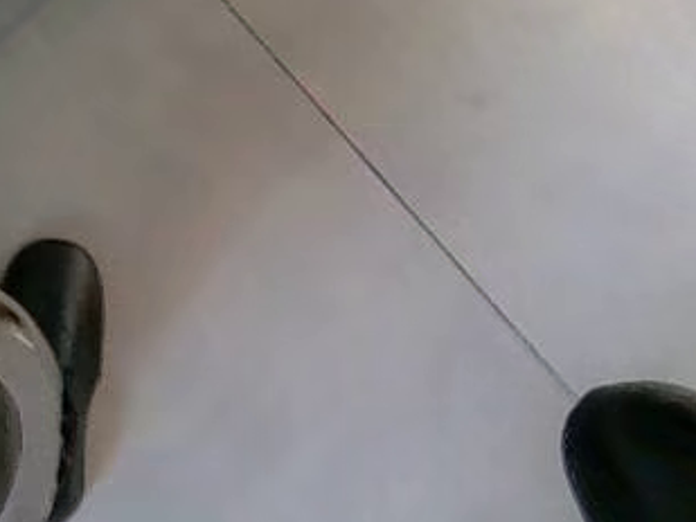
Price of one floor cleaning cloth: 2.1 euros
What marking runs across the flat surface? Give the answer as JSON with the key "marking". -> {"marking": "a thin, dark diagonal line"}
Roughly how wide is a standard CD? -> A standard CD is about 12 centimetres wide.
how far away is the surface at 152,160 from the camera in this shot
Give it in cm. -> 60.6
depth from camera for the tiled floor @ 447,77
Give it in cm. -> 63.9
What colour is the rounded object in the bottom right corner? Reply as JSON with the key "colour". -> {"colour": "black"}
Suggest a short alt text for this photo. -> Bare pale surface between dark rounded shapes
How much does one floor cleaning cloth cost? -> One floor cleaning cloth costs 2.1 euros.
